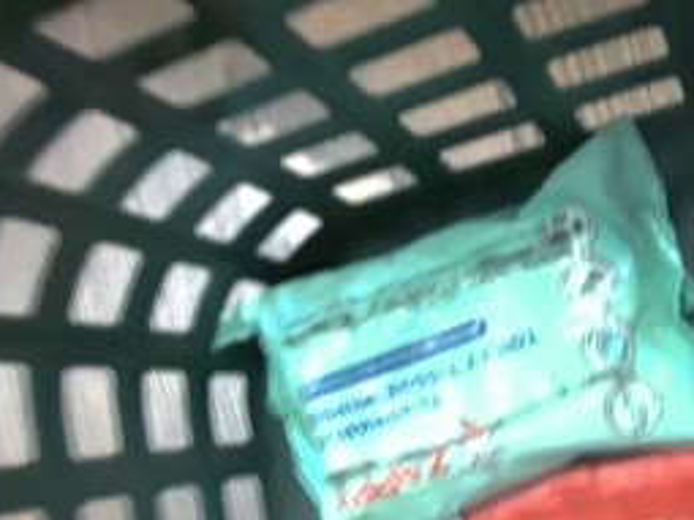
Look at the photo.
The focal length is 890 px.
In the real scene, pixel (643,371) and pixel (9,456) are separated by 134 millimetres, point to point.
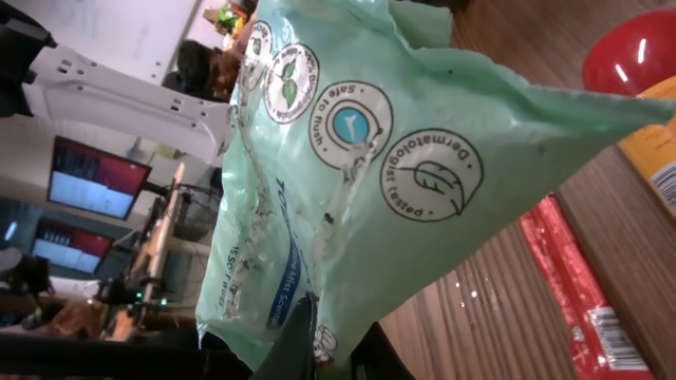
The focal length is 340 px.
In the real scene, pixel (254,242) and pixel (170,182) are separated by 2426 millimetres, point to point.
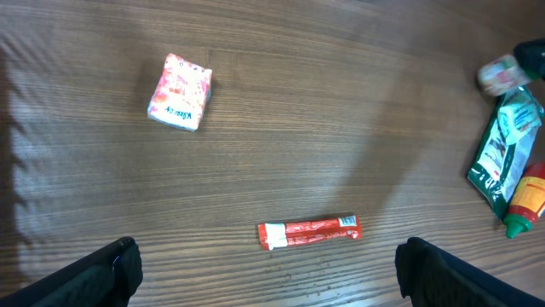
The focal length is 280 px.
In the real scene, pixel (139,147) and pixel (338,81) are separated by 296 millimetres, point to point.
